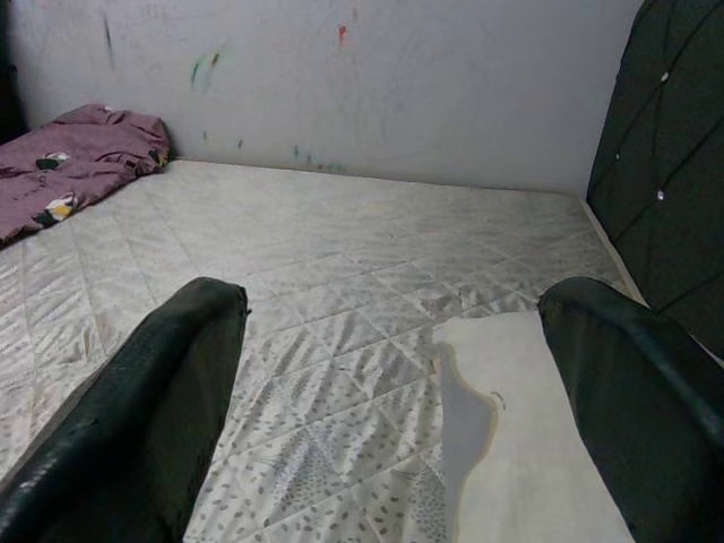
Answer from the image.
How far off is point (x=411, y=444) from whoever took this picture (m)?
0.545 meters

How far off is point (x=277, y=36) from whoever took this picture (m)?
1.256 meters

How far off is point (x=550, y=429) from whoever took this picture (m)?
0.381 meters

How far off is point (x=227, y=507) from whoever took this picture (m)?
0.469 meters

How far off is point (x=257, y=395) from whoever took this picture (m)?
0.603 meters

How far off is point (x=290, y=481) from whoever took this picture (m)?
0.497 meters

